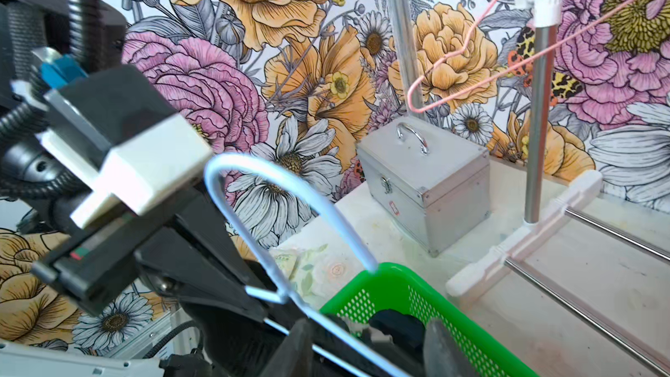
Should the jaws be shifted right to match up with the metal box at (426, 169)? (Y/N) Y
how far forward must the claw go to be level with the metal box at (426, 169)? around 15.4 in
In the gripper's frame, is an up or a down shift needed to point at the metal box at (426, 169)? down
